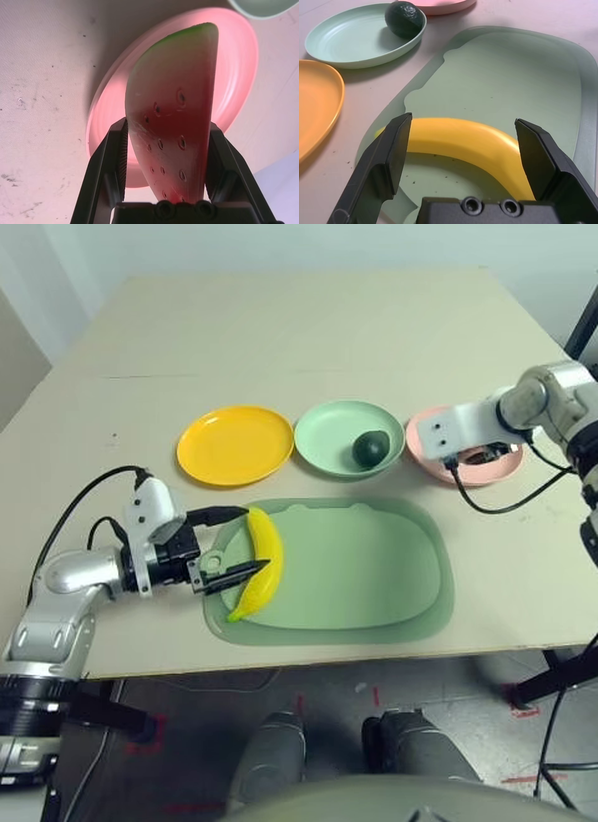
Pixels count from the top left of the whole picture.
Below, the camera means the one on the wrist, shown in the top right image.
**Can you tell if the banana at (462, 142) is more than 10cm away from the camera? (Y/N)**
Y

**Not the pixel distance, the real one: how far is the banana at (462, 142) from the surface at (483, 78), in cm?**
12.1

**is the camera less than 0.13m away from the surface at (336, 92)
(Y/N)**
N

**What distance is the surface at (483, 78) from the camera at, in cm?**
24.9

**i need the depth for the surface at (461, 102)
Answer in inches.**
8.9

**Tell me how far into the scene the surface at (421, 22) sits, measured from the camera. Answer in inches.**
11.8

